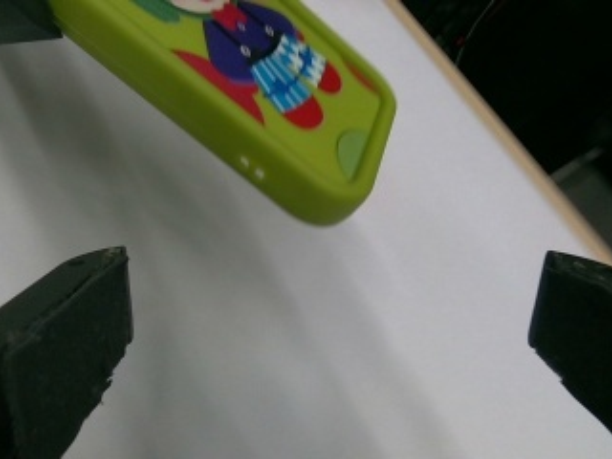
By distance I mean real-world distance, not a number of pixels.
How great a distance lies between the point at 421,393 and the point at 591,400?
114 millimetres

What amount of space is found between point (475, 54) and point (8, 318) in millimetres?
1850

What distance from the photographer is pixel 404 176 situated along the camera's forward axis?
0.868ft

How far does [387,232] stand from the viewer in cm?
22.8

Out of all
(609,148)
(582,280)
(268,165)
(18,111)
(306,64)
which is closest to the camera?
(582,280)

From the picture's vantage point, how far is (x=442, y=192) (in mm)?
279

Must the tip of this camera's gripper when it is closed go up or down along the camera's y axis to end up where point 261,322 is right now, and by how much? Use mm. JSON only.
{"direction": "down", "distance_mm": 30}

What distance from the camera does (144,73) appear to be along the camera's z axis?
9.1 cm

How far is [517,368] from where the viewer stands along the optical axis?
222 mm

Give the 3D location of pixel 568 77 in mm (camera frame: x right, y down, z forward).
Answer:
(778, -451, 1257)

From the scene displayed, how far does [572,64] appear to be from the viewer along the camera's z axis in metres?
1.25

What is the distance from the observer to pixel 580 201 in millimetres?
1513

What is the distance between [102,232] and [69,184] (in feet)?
0.07

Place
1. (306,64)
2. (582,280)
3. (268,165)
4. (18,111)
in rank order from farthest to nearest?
(18,111) > (306,64) > (268,165) > (582,280)

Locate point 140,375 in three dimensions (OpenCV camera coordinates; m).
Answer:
(-0.053, 0.047, 0.130)

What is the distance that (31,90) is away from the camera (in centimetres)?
16.3

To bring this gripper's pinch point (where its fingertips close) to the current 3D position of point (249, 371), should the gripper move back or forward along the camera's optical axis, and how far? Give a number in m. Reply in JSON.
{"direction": "forward", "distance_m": 0.036}

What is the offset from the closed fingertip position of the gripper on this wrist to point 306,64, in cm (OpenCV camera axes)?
(-0.4, -5.6, 1.2)

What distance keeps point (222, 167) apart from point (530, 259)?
0.22 meters

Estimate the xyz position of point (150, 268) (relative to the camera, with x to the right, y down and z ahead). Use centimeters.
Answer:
(-5.7, 1.4, 15.0)

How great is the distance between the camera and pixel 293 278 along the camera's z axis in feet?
0.59

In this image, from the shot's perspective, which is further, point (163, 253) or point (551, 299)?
point (163, 253)

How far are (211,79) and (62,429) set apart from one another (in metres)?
0.07

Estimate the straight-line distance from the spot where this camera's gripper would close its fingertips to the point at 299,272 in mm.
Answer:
72

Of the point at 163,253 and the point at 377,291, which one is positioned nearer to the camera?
the point at 163,253

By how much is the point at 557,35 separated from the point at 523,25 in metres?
0.17

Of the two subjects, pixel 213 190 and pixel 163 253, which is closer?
pixel 163 253
